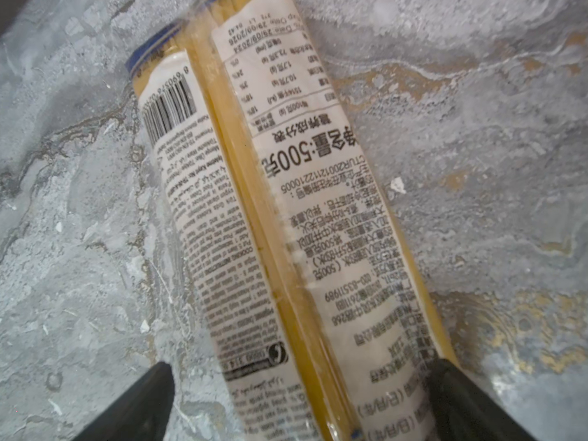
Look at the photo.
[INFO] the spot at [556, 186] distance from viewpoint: 0.095 m
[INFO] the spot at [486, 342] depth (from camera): 0.099 m
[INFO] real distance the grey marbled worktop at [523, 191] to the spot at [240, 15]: 0.128 m
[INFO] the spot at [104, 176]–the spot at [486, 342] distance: 0.203 m
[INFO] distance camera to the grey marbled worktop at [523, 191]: 0.098 m
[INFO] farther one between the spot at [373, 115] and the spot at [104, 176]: The spot at [104, 176]
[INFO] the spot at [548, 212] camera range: 0.096 m
